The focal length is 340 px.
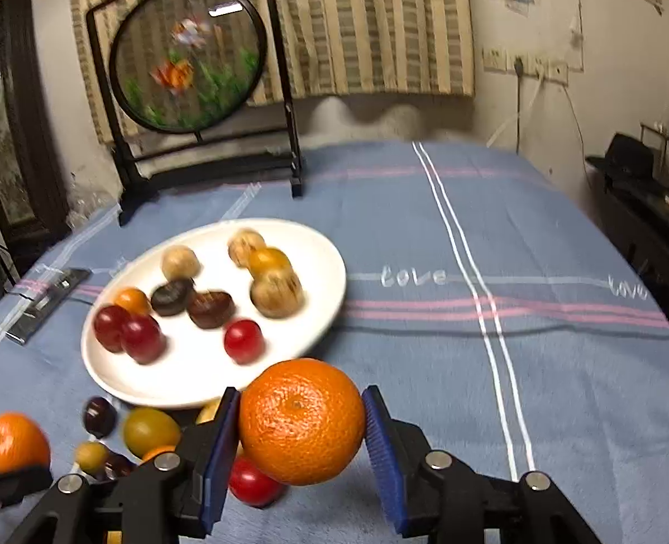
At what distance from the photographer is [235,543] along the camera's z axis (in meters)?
0.141

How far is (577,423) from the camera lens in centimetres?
17.8

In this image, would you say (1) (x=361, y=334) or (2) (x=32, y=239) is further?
(2) (x=32, y=239)

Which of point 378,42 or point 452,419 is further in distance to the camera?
point 378,42

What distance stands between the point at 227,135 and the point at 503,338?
1.739 feet

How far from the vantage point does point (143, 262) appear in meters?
0.355

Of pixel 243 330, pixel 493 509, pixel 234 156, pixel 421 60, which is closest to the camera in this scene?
pixel 493 509

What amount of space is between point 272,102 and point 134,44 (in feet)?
1.954

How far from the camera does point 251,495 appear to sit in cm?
15.4

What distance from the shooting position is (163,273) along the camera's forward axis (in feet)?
1.131

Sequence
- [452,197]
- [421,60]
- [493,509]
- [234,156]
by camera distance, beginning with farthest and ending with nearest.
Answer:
1. [421,60]
2. [234,156]
3. [452,197]
4. [493,509]

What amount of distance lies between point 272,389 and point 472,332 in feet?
0.663

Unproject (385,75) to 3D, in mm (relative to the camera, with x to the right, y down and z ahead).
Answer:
(175, -638, 976)

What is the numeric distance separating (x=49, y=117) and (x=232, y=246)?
1647mm

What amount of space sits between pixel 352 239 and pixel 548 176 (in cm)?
111.1

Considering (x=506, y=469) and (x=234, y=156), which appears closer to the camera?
(x=506, y=469)

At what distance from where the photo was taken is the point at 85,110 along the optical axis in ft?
3.684

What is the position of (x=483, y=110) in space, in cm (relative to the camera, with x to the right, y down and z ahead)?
(52.5, -56.8, 102.4)

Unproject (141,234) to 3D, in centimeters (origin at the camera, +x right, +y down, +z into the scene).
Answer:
(-30.4, -6.6, 48.2)

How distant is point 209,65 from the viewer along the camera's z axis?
0.479 m

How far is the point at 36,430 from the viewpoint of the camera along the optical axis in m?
0.113

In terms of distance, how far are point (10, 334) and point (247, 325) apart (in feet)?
1.261

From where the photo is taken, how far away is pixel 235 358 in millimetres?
243
